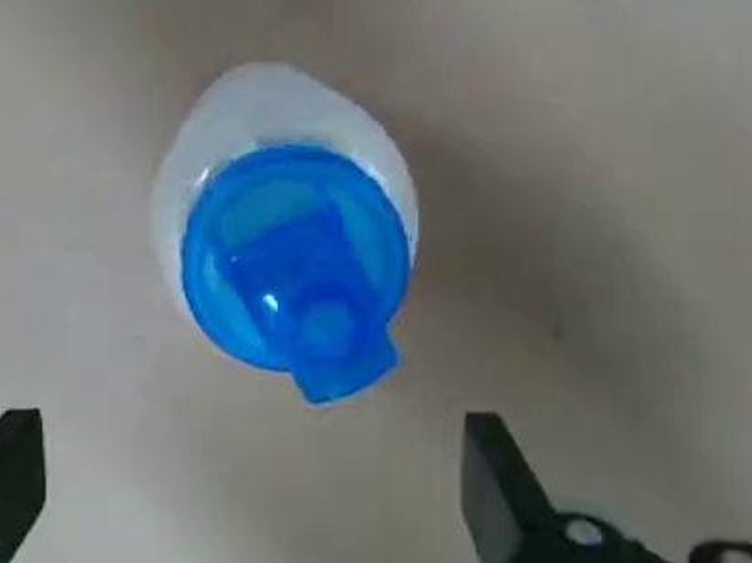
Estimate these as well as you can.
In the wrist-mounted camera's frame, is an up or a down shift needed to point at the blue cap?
Up

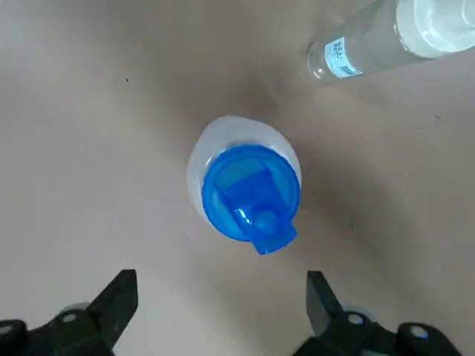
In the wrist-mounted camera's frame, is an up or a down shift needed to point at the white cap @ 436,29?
Up

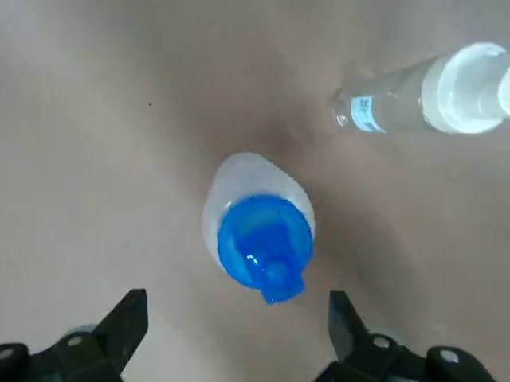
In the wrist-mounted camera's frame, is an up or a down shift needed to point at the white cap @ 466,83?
Up

